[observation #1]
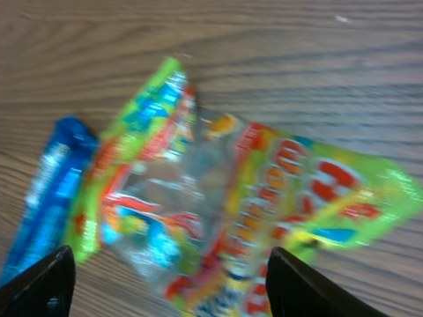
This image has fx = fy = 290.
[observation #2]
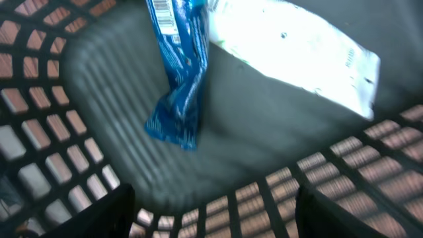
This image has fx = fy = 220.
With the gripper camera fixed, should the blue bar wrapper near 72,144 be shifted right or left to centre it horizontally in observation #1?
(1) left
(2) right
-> 2
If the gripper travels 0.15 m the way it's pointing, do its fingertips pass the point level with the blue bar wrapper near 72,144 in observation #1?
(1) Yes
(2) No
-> 1
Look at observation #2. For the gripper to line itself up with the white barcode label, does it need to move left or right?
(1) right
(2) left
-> 2
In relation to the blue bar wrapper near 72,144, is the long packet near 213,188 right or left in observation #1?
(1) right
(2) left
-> 1
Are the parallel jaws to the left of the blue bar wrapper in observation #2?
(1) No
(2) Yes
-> 1
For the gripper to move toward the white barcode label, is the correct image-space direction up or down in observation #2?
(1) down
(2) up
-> 2
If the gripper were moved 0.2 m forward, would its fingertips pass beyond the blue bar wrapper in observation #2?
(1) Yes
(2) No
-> 1
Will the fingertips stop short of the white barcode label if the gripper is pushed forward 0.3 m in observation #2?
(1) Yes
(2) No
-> 2
